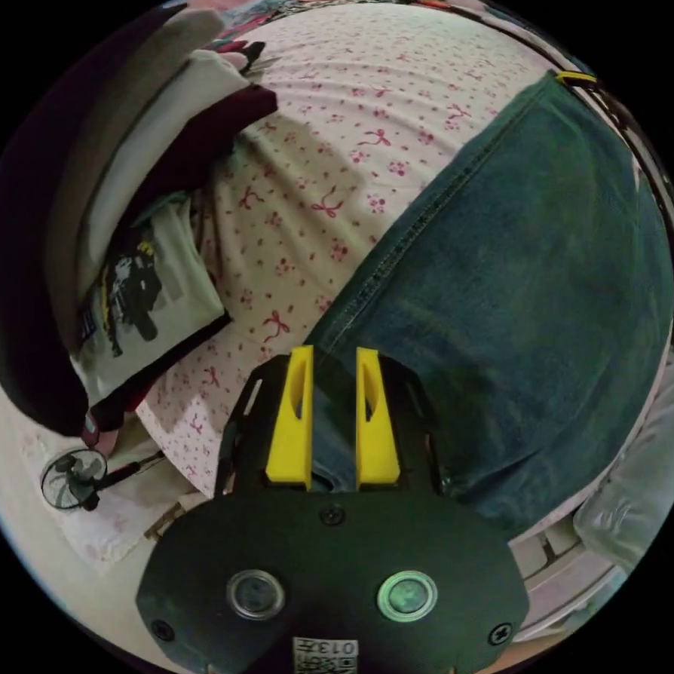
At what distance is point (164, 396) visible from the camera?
0.291 metres

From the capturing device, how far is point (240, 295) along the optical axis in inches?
9.23

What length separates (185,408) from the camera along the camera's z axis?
0.279 m

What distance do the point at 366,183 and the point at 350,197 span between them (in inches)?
0.93

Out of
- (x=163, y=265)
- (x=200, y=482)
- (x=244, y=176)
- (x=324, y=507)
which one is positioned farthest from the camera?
(x=200, y=482)

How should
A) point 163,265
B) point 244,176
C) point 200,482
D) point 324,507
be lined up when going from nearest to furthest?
point 324,507, point 163,265, point 244,176, point 200,482

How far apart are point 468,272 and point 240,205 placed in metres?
0.271

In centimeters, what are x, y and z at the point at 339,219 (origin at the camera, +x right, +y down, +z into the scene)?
(0.3, -12.2, 20.2)

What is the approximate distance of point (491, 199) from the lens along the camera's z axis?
15.8 centimetres

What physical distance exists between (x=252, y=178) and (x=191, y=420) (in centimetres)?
36.5

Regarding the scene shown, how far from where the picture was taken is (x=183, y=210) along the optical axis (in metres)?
0.171

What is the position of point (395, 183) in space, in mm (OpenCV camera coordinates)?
(61, -161, 186)

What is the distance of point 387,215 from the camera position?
19.2 centimetres

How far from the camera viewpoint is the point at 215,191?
22.7 centimetres

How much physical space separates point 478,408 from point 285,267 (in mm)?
249

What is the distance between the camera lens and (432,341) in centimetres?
18.7

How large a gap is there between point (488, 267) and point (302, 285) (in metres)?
0.188

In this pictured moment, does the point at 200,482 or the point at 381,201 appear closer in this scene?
the point at 381,201

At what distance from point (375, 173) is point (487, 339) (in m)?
0.205

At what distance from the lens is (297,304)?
0.220 metres

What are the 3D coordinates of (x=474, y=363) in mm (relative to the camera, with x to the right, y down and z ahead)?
(132, 23, 178)

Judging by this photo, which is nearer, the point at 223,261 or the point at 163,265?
the point at 163,265
